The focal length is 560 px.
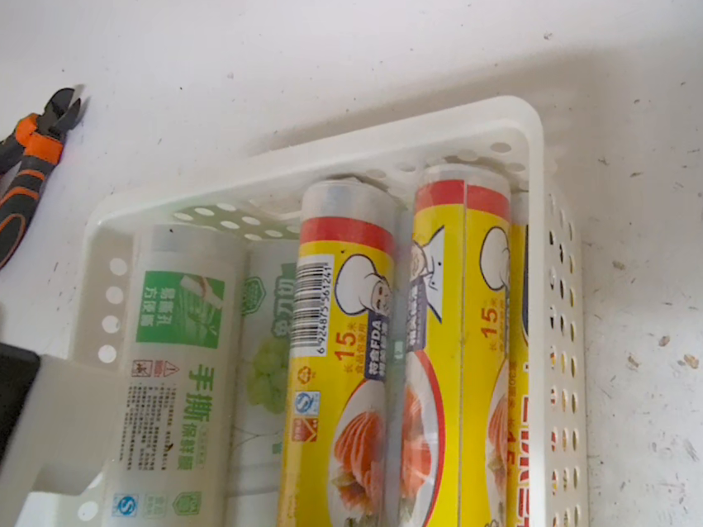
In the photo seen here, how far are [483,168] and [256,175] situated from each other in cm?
10.6

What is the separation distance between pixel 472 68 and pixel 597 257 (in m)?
0.132

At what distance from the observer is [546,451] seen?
0.538ft

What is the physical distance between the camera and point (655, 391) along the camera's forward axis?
21.4 cm

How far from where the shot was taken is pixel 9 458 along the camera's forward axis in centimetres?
15.8

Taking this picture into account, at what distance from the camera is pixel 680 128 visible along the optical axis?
23.8 cm

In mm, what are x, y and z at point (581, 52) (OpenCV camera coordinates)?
(120, -104, 282)

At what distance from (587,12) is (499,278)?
16.4 cm

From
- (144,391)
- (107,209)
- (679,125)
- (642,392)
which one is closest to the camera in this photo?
(642,392)

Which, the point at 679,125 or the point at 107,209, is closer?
the point at 679,125

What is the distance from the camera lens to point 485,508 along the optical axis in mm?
186

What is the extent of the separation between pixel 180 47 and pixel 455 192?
0.341 metres

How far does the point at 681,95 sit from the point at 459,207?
0.425ft

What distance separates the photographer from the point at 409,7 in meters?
0.365

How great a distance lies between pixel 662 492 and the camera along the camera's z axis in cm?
20.2

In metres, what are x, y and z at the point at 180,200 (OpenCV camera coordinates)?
(-0.075, -0.026, 0.306)

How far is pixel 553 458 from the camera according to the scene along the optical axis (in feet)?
0.613

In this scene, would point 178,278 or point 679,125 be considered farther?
point 178,278

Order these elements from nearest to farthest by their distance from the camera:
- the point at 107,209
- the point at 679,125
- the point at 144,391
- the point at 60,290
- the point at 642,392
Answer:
the point at 642,392 → the point at 679,125 → the point at 144,391 → the point at 107,209 → the point at 60,290

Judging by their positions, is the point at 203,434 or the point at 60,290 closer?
the point at 203,434

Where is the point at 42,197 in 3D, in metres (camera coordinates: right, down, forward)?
(-0.232, -0.044, 0.548)

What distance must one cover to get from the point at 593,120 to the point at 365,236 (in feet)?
0.422

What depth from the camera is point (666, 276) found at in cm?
22.4
